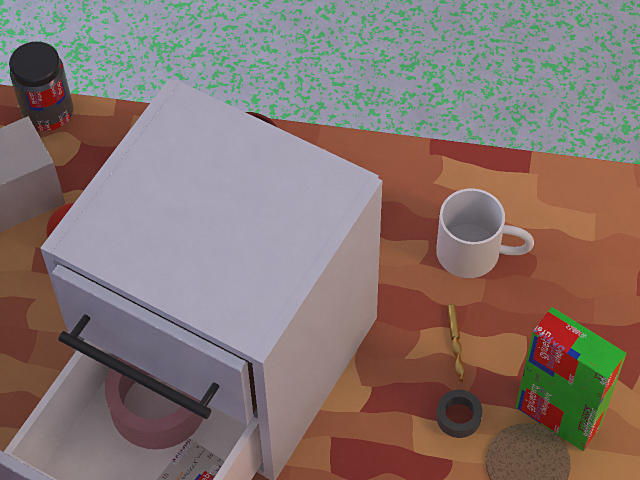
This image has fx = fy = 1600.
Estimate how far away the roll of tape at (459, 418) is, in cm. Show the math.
True size ~ 5.2 cm
Edges: (459, 390), (459, 437)
Apparent size = 437 - 390 = 47 px
Distance from the camera = focal length * true size / apparent size = 1600 * 5.2 / 47 = 177.0 cm
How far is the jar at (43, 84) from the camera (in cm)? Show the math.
True size ~ 6.2 cm
Edges: (15, 93), (66, 78)
Apparent size = sqrt((66 - 15)**2 + (93 - 78)**2) = 53 px
Distance from the camera = focal length * true size / apparent size = 1600 * 6.2 / 53 = 187.2 cm
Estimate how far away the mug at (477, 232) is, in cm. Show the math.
True size ~ 9.6 cm
Edges: (456, 192), (494, 265)
Apparent size = sqrt((494 - 456)**2 + (265 - 192)**2) = 82 px
Distance from the camera = focal length * true size / apparent size = 1600 * 9.6 / 82 = 187.3 cm
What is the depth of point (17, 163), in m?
1.82
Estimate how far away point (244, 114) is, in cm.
161.1
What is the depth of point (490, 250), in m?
1.80
